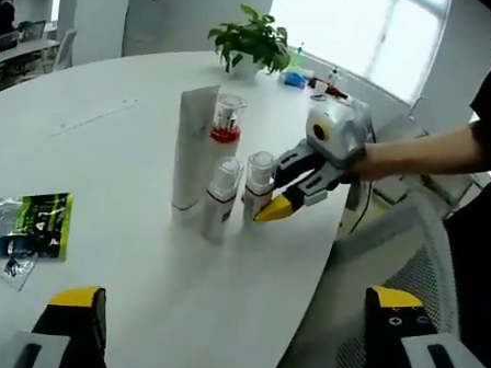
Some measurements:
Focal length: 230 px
Q: Pushing a blind up over this picture from the bottom, which disappears first: the bottle at pixel (223, 187) or the potted plant?
A: the bottle
Q: In a depth map from this camera where larger values mean farther, would the potted plant have a smaller value than the bottle at pixel (223, 187)?
A: no
Q: In pixel coordinates where y counts downward from the top row, which of the bottle at pixel (223, 187) or the potted plant has the smaller y value?
A: the potted plant
